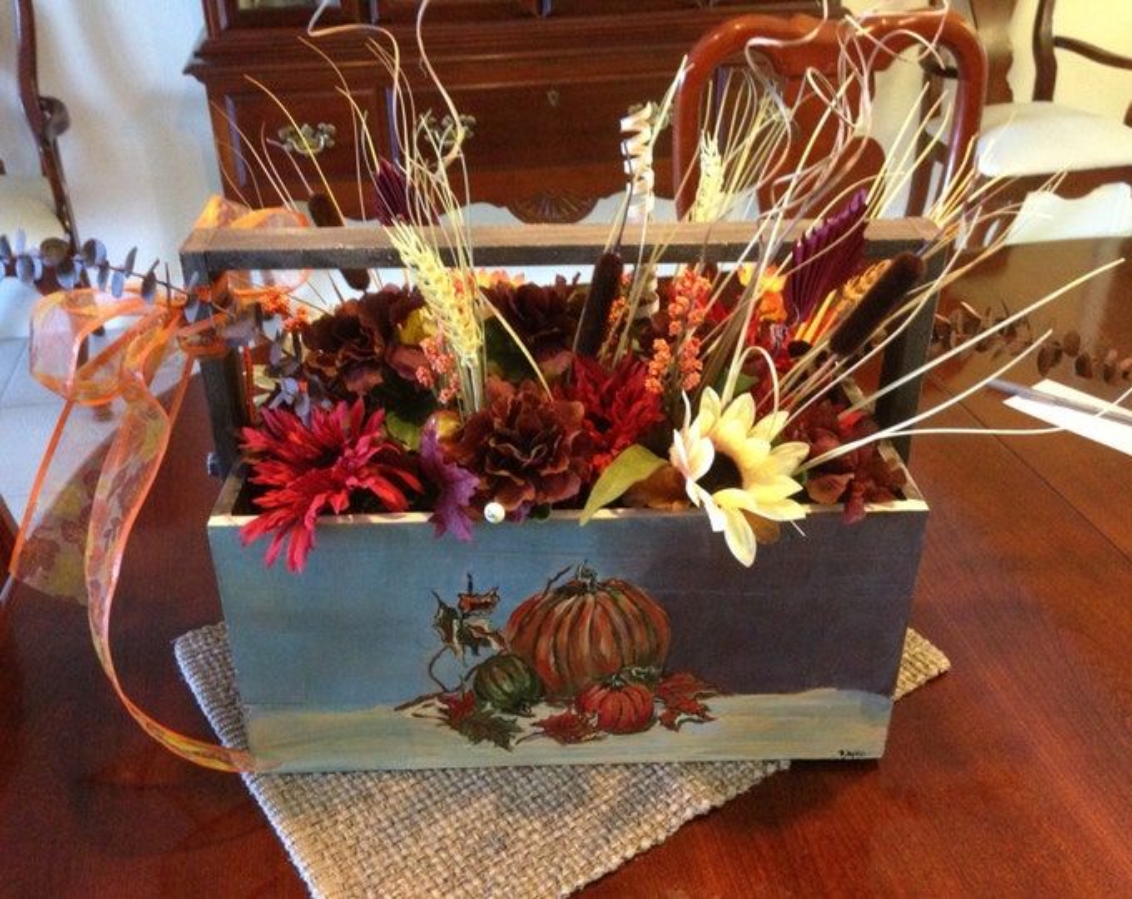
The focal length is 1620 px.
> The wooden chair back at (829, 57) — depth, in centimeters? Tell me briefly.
In this image, the depth of the wooden chair back at (829, 57) is roughly 194.5 centimeters.
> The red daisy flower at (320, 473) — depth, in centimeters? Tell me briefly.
In this image, the depth of the red daisy flower at (320, 473) is roughly 106.7 centimeters.
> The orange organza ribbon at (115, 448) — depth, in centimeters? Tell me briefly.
In this image, the depth of the orange organza ribbon at (115, 448) is roughly 114.6 centimeters.
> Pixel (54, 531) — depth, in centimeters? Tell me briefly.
In this image, the depth of pixel (54, 531) is roughly 123.2 centimeters.
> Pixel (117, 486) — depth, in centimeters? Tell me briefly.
In this image, the depth of pixel (117, 486) is roughly 113.4 centimeters.
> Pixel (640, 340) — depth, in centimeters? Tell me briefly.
In this image, the depth of pixel (640, 340) is roughly 117.8 centimeters.
